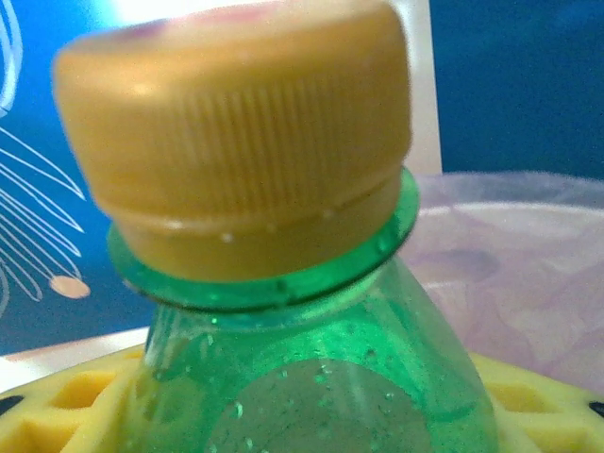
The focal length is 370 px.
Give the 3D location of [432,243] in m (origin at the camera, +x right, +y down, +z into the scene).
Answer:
(0.063, 0.008, 0.176)

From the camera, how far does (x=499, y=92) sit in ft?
0.714

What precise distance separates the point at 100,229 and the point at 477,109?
0.951 ft

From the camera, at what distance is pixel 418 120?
0.231 m

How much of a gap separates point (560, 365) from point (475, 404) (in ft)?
0.611

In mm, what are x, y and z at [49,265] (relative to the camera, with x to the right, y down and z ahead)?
(-227, 35, 332)

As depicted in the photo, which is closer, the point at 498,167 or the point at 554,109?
the point at 554,109

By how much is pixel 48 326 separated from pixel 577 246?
1.560 feet

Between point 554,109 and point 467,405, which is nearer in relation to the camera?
point 467,405

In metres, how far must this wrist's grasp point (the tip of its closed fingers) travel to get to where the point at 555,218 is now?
0.120

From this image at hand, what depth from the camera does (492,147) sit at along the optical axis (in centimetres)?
24.5

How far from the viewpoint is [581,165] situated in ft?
0.838

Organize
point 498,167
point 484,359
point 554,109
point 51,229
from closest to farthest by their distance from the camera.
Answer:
point 484,359
point 554,109
point 498,167
point 51,229

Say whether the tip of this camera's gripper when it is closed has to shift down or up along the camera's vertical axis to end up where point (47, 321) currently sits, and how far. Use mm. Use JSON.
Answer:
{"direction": "down", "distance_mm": 69}

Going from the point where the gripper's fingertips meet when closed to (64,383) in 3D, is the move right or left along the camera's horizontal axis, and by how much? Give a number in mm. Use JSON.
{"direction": "left", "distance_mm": 46}

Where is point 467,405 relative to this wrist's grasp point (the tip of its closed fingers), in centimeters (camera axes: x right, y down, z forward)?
(3.0, -0.1, -2.6)

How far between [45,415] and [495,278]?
0.189 m

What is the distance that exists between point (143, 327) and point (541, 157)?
40.2cm

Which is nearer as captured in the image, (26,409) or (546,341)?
(26,409)

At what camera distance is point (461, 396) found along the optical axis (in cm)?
7.0

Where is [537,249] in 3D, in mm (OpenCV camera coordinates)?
(103, 10, 160)

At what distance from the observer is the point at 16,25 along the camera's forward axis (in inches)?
7.53

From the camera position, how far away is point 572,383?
20.9 cm

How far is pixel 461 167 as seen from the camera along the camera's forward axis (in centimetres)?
25.7

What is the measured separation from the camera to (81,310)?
0.383m

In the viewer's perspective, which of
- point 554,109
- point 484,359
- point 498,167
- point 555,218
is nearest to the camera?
point 484,359

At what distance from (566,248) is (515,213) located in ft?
0.084
